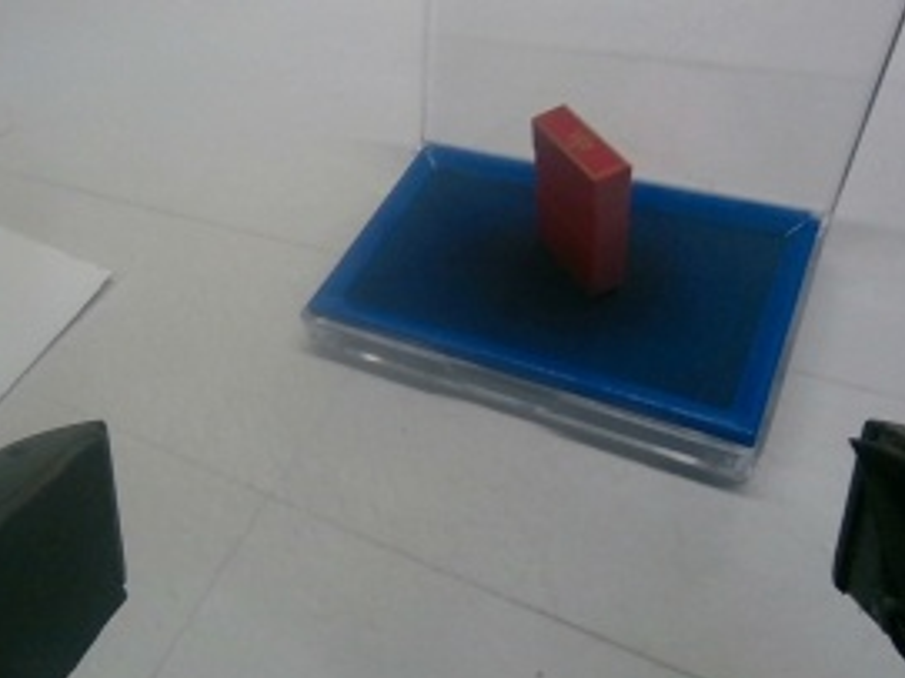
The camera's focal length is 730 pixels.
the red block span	4.7 cm
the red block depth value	18.2 cm
